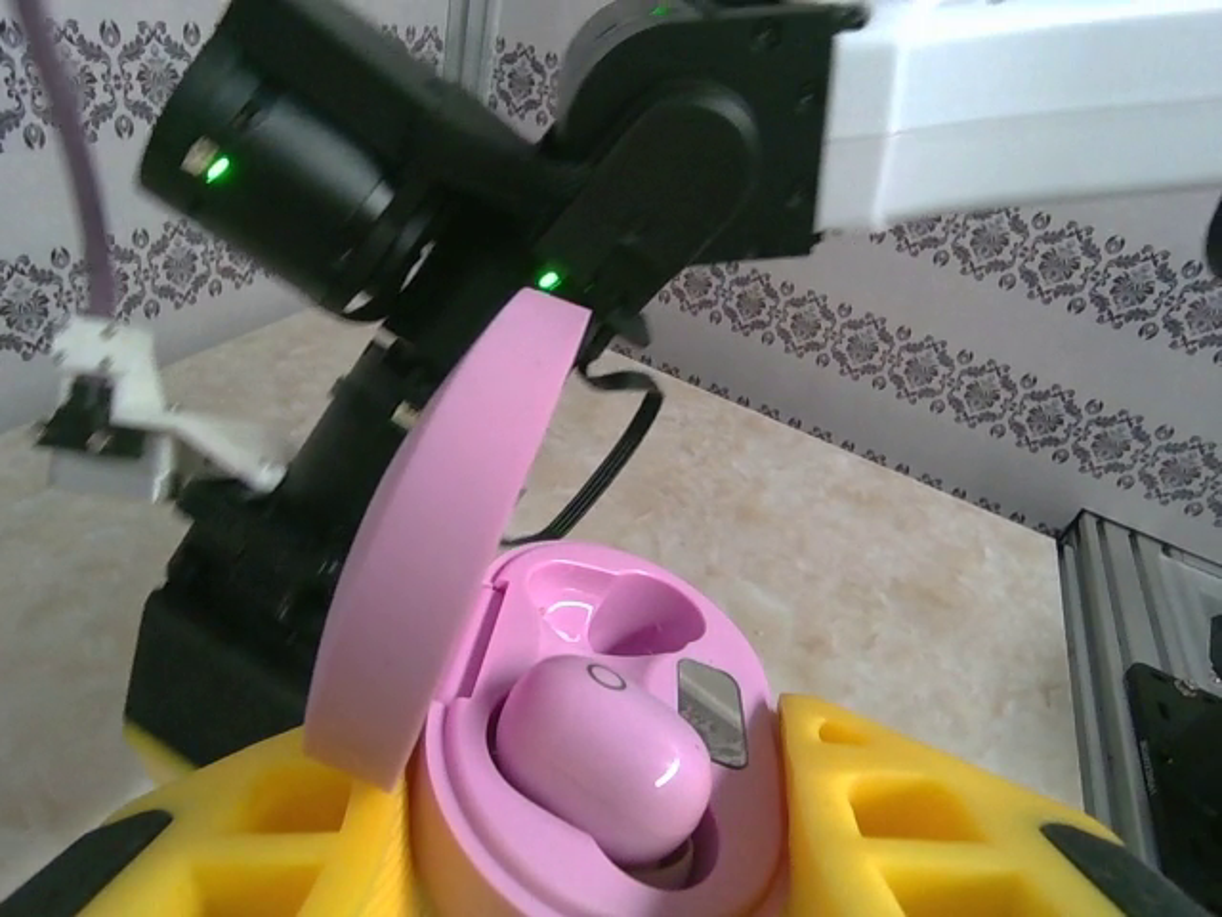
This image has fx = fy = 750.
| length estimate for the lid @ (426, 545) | 50 mm |
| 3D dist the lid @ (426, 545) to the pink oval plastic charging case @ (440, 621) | 6 mm |
